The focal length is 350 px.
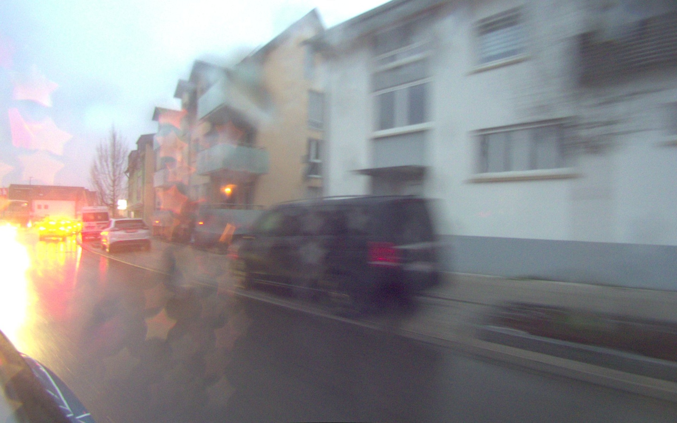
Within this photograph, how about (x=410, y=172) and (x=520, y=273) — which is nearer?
(x=520, y=273)

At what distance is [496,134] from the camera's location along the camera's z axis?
8.79 metres

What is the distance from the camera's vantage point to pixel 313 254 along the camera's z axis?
241 inches

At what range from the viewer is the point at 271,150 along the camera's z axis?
18.4m

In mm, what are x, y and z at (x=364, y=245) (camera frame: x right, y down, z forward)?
(447, 495, 5122)

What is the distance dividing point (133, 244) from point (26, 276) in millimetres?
7310

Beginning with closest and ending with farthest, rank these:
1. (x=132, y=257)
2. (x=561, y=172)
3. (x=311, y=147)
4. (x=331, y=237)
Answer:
1. (x=331, y=237)
2. (x=561, y=172)
3. (x=132, y=257)
4. (x=311, y=147)

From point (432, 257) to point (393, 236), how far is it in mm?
1016

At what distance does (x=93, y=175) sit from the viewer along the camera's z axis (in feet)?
69.8

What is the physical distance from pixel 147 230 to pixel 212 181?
402 cm

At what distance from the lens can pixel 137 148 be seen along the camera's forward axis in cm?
3462

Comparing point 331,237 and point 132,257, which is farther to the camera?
point 132,257

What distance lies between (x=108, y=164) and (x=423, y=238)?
22.8 m

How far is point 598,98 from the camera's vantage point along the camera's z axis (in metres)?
4.26

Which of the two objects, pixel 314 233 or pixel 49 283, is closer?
pixel 314 233

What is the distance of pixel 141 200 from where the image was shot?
104 ft

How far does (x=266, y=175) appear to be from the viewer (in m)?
17.3

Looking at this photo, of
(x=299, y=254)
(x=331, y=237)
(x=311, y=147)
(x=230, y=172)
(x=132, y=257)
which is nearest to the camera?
(x=331, y=237)

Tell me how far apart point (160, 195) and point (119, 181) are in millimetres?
6756

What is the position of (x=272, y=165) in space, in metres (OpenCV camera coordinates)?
(-3.21, -2.30, 18.41)

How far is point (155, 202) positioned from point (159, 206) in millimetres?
1926

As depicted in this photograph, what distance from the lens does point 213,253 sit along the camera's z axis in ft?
51.3

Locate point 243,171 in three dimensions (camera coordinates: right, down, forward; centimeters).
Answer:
(-414, -173, 1624)
